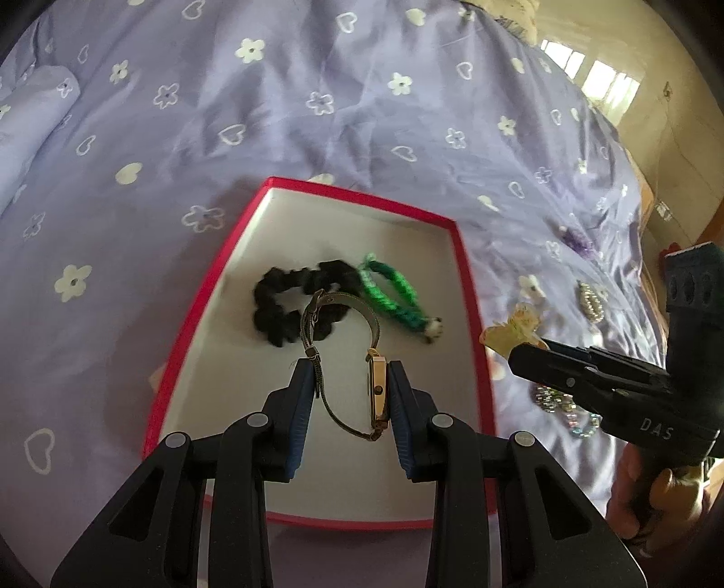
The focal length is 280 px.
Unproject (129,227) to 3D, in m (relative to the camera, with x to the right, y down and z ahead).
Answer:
(-0.211, -0.067, 0.201)

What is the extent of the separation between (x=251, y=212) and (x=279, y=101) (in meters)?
0.210

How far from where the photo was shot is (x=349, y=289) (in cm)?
20.9

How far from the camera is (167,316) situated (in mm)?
175

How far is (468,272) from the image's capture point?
0.246m

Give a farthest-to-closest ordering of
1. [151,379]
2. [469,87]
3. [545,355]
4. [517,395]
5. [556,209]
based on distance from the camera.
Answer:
1. [556,209]
2. [469,87]
3. [517,395]
4. [151,379]
5. [545,355]

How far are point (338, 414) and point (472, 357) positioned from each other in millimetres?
116

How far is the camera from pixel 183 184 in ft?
0.815

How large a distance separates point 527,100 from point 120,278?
702 millimetres

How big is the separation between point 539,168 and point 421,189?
0.371 m

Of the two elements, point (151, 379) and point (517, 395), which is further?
point (517, 395)

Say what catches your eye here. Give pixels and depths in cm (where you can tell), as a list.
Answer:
- green braided bracelet (393, 289)
- gold watch (378, 388): 11.0 cm
- black scrunchie (276, 308): 19.4 cm

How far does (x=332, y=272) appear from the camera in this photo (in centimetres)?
21.5

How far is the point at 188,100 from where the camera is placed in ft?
0.898

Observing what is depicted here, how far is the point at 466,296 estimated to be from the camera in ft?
0.786

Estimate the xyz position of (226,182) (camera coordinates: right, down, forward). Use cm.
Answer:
(-13.5, -12.7, 26.7)

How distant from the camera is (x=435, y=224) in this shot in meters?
0.296

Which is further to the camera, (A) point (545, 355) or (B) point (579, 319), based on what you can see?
(B) point (579, 319)
